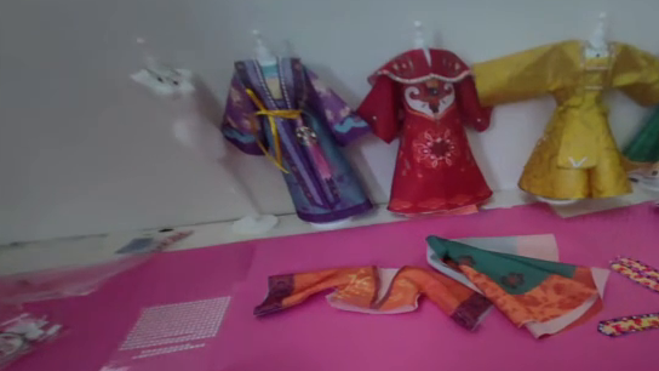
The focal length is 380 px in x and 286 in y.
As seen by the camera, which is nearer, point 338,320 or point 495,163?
point 338,320

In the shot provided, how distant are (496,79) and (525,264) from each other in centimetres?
27.9

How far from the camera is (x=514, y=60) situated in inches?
17.47

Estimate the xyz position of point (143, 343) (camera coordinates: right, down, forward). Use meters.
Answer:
(-0.171, 0.192, 0.382)

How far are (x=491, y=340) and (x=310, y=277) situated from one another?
21.4cm

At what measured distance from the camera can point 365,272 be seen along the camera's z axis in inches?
15.90

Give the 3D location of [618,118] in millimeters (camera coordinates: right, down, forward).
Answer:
(397, -139, 501)

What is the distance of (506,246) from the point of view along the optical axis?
395 mm

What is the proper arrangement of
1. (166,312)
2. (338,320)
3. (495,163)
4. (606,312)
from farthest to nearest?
(495,163) > (166,312) > (338,320) > (606,312)

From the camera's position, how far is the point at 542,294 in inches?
12.14

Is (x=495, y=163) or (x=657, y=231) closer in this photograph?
(x=657, y=231)

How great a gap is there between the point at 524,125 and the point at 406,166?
179 mm

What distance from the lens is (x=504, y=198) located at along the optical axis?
53.3 cm

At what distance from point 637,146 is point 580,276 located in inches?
12.93

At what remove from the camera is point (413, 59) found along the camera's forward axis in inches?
17.54

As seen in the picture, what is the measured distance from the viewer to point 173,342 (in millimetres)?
373

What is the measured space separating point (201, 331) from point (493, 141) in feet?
1.504

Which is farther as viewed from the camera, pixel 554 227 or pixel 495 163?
pixel 495 163

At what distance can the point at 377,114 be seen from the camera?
0.475 meters

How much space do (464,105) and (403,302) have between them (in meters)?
0.314

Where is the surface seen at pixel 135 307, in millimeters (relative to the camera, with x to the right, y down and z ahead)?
(-193, 166, 438)

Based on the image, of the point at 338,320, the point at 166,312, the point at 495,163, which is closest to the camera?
the point at 338,320

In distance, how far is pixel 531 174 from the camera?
47.5 cm
